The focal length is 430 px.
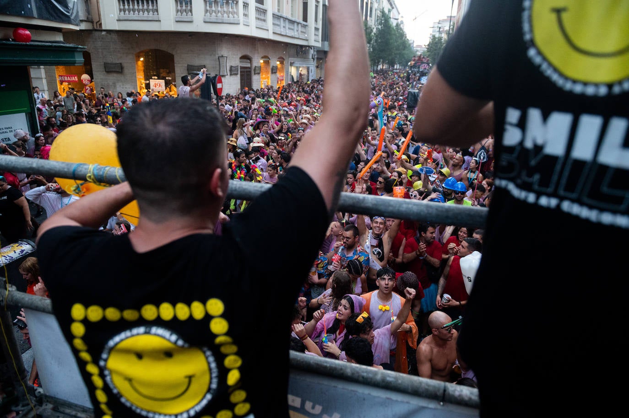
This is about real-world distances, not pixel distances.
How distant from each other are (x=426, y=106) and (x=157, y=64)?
2945cm

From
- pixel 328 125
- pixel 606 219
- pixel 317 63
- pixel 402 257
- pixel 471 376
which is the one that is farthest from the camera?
pixel 317 63

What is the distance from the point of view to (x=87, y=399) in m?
1.89

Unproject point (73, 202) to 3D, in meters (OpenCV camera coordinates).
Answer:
(-0.80, -0.02, 1.43)

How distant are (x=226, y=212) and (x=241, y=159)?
3.64 meters

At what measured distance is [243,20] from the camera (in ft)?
80.9

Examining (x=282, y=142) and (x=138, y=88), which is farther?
(x=138, y=88)

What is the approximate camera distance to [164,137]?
1.06 metres

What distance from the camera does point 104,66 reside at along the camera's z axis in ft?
84.2

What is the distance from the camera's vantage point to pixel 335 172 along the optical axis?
112cm

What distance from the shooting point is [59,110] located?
16719 millimetres

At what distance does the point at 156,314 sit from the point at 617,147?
3.45 feet

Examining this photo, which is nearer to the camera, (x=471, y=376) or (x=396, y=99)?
(x=471, y=376)

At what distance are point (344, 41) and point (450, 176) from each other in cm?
867

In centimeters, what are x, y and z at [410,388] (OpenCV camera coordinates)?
(32, 60, 145)

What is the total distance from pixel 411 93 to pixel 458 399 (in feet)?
64.2

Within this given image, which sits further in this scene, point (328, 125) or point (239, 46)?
point (239, 46)

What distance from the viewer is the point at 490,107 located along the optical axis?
113 cm

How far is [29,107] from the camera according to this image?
14289mm

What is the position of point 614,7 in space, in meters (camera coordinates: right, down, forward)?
(0.49, -0.33, 0.71)

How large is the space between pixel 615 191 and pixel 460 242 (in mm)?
5584

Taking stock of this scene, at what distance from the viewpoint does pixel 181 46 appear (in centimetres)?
2523

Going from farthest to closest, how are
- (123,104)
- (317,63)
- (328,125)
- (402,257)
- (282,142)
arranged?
(317,63) > (123,104) > (282,142) > (402,257) > (328,125)
